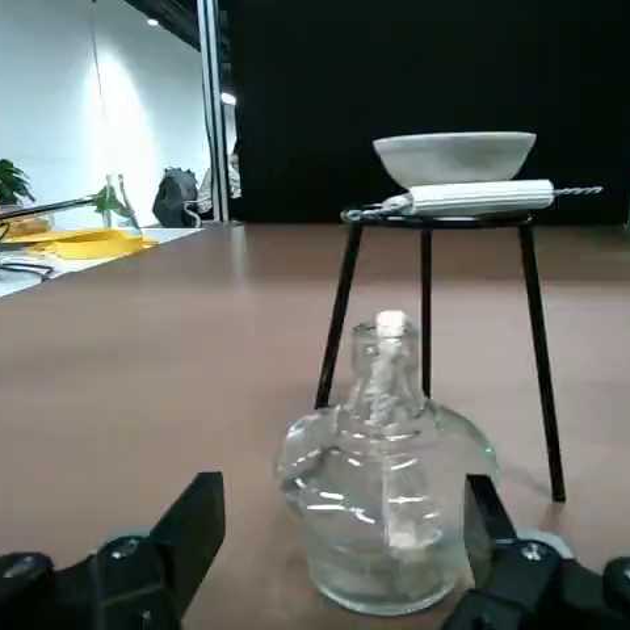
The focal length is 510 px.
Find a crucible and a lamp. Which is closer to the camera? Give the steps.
Crucible: pixel (456, 155), depth ≈ 19.0 cm
Lamp: pixel (382, 481), depth ≈ 15.2 cm
Comparison: 15.2 < 19.0
Closer: lamp
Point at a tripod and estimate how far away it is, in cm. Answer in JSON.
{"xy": [427, 315], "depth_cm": 29.6}
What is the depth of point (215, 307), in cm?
55.4
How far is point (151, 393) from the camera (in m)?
0.342
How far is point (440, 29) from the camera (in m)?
1.242
